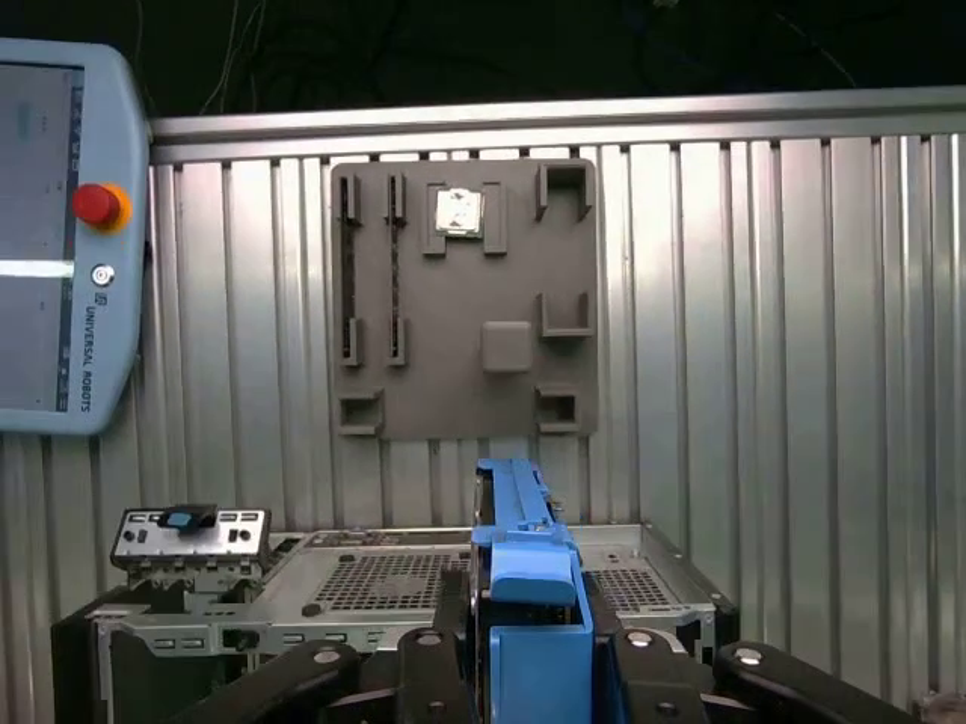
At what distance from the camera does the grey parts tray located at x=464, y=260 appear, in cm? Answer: 46.7 cm
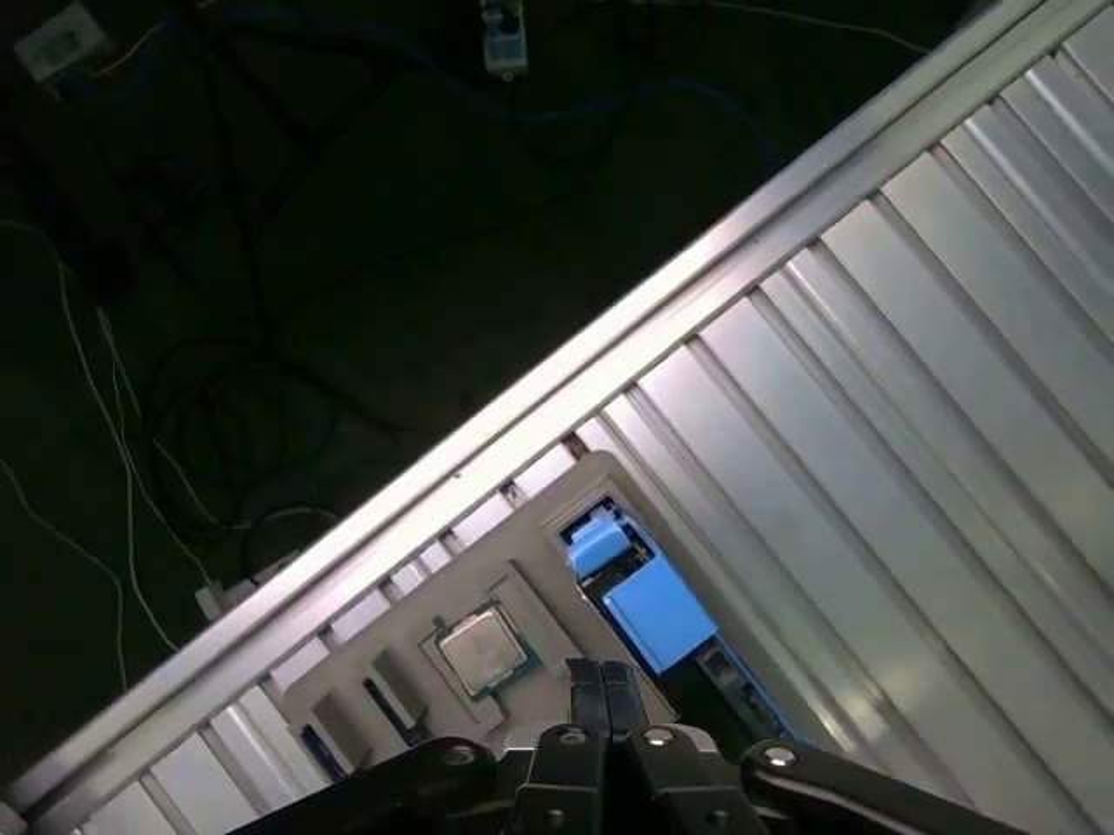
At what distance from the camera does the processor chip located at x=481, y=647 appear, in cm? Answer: 32.6 cm
